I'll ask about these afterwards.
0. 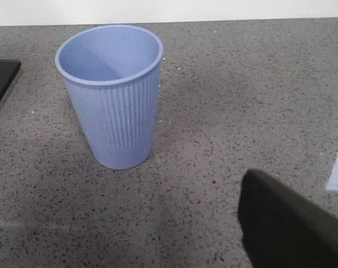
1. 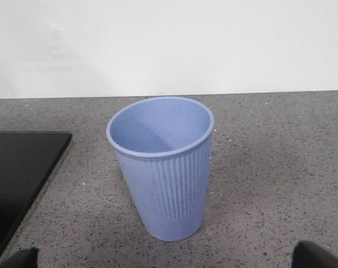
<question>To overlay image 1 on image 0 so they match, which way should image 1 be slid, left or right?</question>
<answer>left</answer>
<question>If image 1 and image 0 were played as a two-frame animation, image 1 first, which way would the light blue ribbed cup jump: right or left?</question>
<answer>left</answer>
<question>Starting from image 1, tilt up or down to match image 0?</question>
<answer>down</answer>
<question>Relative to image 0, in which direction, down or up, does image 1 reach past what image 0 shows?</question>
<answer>up</answer>
